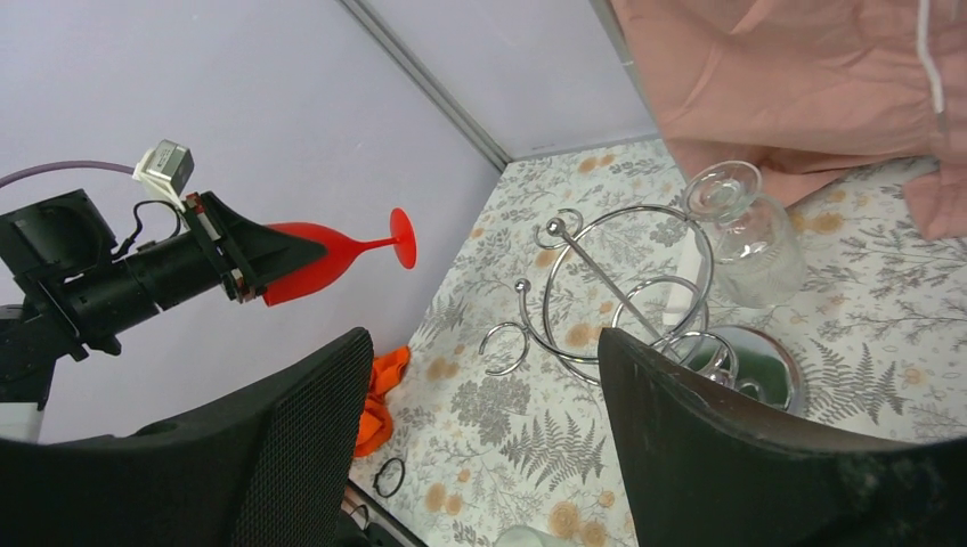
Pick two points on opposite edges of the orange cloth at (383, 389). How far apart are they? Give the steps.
Physical span: about 18.3 cm
Edge pixels: (369, 452), (393, 351)
Span in pixels = sqrt((393 - 369)^2 + (452 - 351)^2) = 104 px
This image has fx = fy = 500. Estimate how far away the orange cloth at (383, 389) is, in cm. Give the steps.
Depth = focal length * physical span / span in pixels = 500 * 18.3 / 104 = 88.0 cm
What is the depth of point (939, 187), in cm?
47.6
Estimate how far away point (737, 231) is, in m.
0.362
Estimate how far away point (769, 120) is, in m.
0.460
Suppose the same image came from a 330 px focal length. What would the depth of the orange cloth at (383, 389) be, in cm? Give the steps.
Depth = focal length * physical span / span in pixels = 330 * 18.3 / 104 = 58.1 cm
